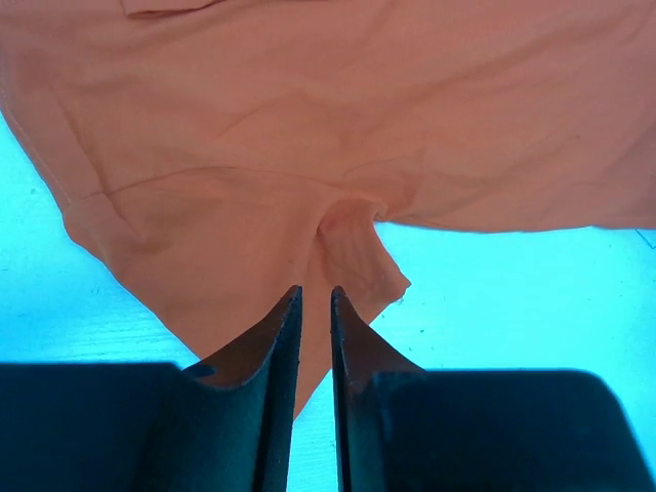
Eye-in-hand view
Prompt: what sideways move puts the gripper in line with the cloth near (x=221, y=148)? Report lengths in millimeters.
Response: Left by 62 mm.

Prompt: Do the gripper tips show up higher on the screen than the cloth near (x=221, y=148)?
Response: No.

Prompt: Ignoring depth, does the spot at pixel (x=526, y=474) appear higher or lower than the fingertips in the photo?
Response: Lower.

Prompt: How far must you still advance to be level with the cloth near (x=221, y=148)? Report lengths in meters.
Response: 0.136 m.

